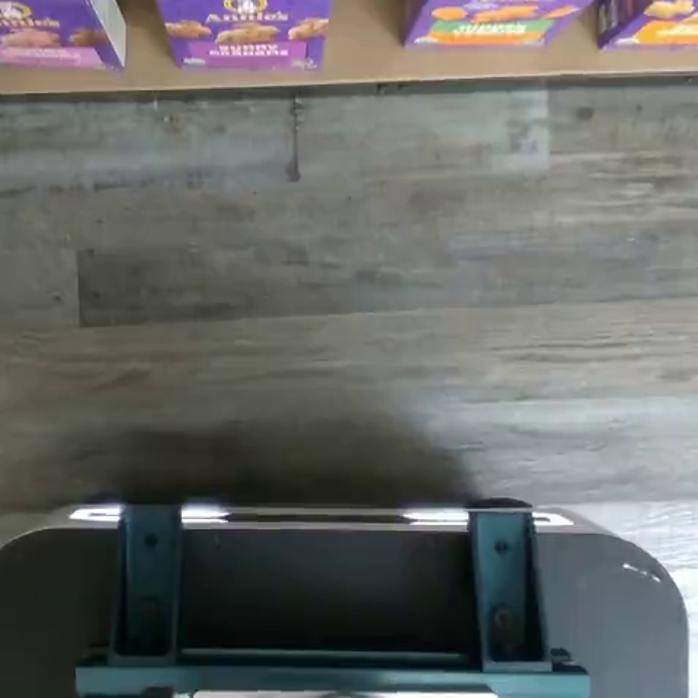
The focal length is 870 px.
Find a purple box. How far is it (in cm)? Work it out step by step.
Position in the image: (242, 35)
Edges: (167, 34), (325, 34)
Size in the image = 325 - 167 = 158 px
Actual size ≈ 13.5 cm
Distance from the camera = focal length × actual size / size in the image = 870 × 13.5 / 158 = 74.3 cm
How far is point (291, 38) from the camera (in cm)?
77.1
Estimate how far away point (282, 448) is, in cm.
93.6
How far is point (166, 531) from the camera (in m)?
0.592
